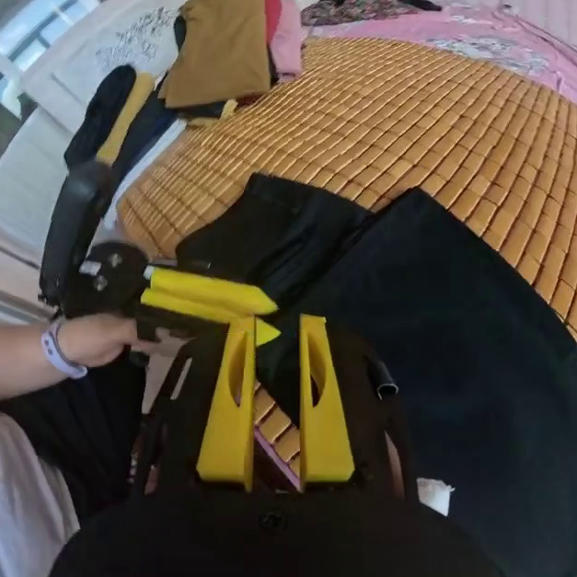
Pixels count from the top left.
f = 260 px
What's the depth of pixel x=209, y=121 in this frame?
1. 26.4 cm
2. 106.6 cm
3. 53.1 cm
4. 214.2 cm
3
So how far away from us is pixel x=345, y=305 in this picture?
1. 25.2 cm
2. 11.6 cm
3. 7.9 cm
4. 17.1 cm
1
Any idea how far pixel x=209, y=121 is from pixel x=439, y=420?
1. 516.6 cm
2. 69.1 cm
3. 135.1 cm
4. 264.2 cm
2
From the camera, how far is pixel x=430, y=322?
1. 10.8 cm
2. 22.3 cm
2
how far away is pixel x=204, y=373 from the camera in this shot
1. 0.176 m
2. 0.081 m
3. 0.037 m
2
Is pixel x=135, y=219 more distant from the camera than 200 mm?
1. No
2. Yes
2
